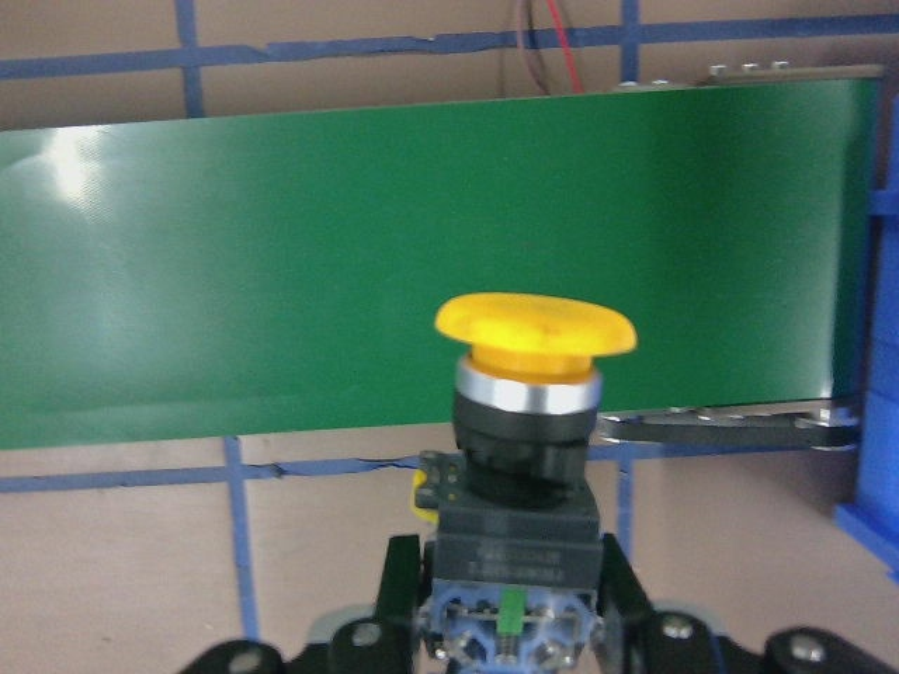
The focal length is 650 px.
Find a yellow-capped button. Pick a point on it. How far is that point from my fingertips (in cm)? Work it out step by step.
Where the fingertips would meet: pixel (500, 573), depth: about 16.0 cm
Yellow-capped button: pixel (526, 337), depth: about 13.3 cm
Forward = object depth - fingertip depth = 13.3 - 16.0 = -2.7 cm
Right of the fingertips: about 0.3 cm
Down from the fingertips: about -5.8 cm
Distance = sqrt(forward^2 + right^2 + down^2) = sqrt((-2.7)^2 + 0.3^2 + (-5.8)^2) = 6.4 cm
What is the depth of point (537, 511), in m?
0.14
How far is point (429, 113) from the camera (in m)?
0.29
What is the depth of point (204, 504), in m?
0.40
